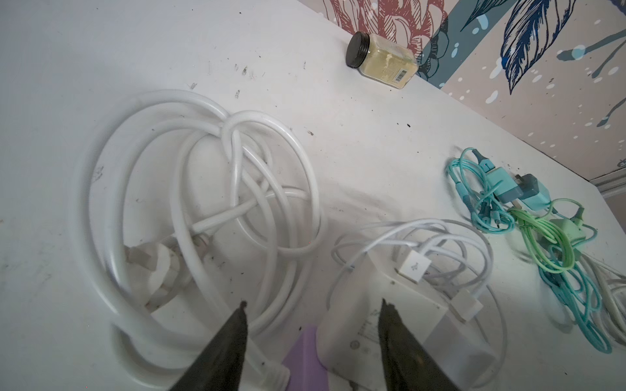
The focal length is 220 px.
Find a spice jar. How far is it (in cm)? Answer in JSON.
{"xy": [383, 61], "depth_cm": 32.2}
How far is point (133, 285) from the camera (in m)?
0.100
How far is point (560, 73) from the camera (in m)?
0.437
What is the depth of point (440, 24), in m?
0.404
